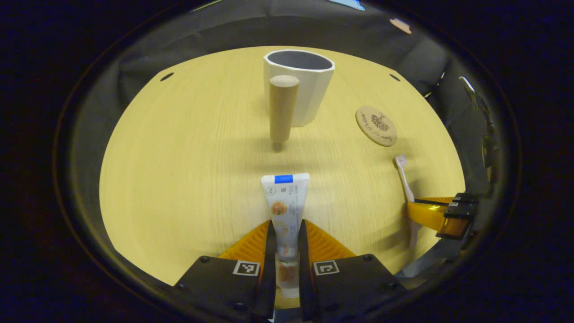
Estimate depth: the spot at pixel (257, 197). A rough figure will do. 163 mm
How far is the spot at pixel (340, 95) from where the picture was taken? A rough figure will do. 251 mm
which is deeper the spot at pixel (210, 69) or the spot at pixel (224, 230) the spot at pixel (210, 69)
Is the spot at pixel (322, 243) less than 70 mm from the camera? no
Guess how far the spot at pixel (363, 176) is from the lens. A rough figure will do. 184 mm
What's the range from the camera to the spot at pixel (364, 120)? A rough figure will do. 225 mm
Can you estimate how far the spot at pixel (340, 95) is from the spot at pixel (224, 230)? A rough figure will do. 331 mm
